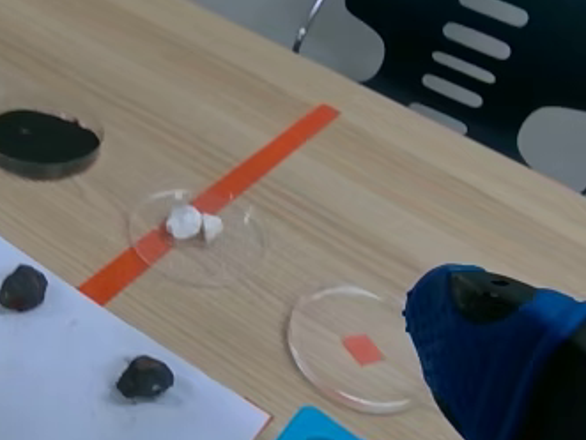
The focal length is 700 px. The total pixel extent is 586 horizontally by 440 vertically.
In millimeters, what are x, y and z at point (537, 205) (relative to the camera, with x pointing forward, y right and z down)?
(600, 199, -10)

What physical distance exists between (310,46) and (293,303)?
1.084 m

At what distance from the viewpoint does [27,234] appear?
0.413 m

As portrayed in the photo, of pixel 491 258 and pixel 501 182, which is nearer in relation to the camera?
pixel 491 258

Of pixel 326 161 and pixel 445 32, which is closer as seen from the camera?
pixel 326 161

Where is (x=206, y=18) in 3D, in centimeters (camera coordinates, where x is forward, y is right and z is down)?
(70.2, -8.8, -20.1)

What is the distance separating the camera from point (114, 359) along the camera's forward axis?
0.361 m

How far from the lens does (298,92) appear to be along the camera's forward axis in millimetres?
637

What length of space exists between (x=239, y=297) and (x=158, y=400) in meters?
0.095

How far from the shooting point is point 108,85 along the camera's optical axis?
0.565 m

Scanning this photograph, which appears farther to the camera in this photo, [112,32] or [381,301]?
[112,32]

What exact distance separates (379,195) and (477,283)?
453 mm

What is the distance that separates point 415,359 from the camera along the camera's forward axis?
426 millimetres

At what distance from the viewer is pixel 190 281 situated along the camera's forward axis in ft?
1.385

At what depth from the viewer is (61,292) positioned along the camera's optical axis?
1.262ft

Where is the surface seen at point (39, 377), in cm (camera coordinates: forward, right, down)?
(33.8, -12.9, 8.1)

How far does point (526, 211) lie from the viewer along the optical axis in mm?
591

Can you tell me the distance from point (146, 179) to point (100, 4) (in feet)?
0.885

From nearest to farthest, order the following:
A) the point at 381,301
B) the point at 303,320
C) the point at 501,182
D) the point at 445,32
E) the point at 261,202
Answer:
the point at 303,320 → the point at 381,301 → the point at 261,202 → the point at 501,182 → the point at 445,32

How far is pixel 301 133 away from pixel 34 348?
310 millimetres

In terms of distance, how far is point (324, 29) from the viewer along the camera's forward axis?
4.633ft

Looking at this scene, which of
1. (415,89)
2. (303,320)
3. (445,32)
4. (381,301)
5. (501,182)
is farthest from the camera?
(415,89)

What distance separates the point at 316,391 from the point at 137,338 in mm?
104
